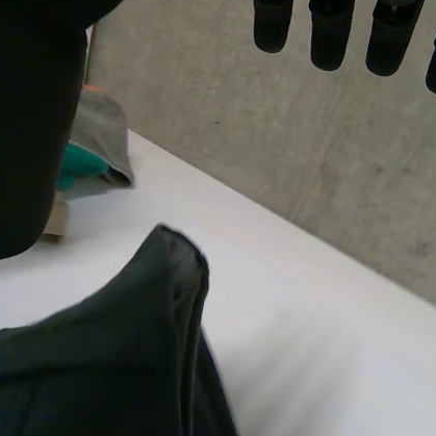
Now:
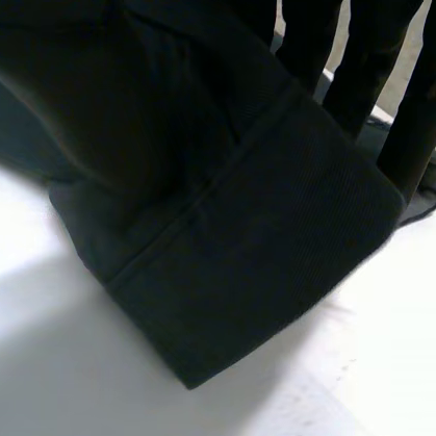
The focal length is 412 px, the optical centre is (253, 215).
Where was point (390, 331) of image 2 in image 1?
out of view
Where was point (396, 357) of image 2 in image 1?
out of view
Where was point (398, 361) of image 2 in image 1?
out of view
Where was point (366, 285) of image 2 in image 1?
out of view
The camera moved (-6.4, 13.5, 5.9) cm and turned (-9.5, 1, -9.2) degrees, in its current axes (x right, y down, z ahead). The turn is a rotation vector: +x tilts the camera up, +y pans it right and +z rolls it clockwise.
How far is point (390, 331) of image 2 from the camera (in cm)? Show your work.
In image 1: out of view, so can't triangulate
Depth: about 26.0 cm
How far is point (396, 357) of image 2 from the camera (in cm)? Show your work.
In image 1: out of view, so can't triangulate
Depth: about 24.9 cm
